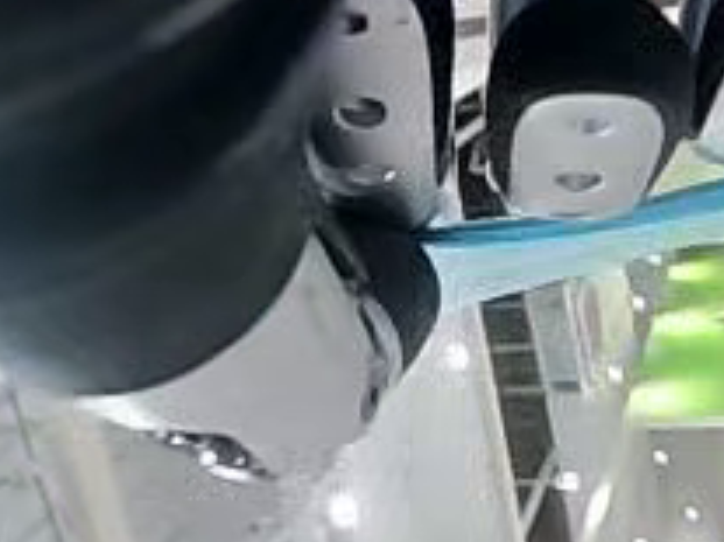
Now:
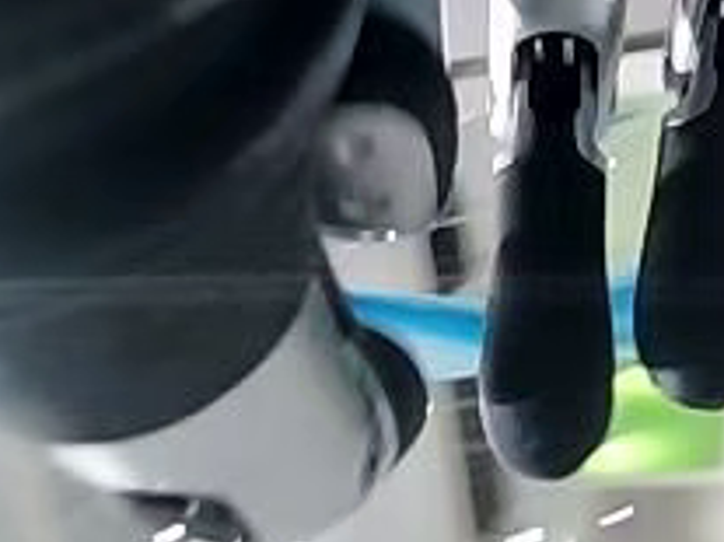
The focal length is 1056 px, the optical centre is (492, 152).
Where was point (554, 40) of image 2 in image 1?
moved
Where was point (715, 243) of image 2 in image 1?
moved
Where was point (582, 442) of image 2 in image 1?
moved
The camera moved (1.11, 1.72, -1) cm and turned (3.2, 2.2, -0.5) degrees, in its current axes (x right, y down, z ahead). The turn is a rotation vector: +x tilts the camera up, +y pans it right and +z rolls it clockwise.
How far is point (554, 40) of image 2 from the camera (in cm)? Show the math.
In image 1: it moved, so can't triangulate
Depth by eye ~ 14.8 cm
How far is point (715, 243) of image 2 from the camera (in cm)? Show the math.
In image 1: it moved, so can't triangulate
Depth by eye ~ 13.4 cm
